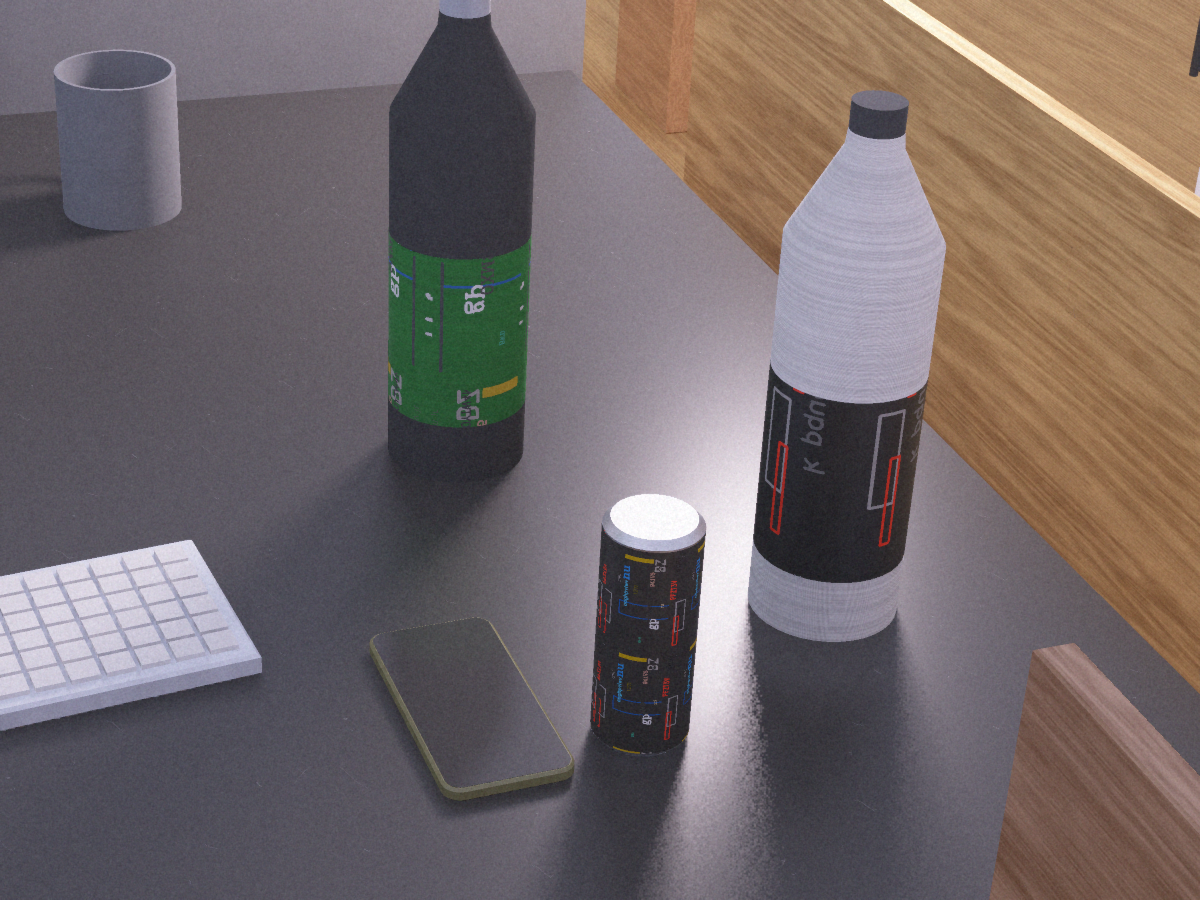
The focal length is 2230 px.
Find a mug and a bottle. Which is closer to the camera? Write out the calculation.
Mug: at (118, 139), depth ≈ 169.0 cm
Bottle: at (459, 254), depth ≈ 133.8 cm
Depths: 133.8 < 169.0
Closer to the camera: bottle
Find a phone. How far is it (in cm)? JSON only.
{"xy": [470, 709], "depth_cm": 119.1}
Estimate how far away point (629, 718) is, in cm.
116.0
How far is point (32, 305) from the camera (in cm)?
160.5
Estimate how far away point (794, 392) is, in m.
1.22
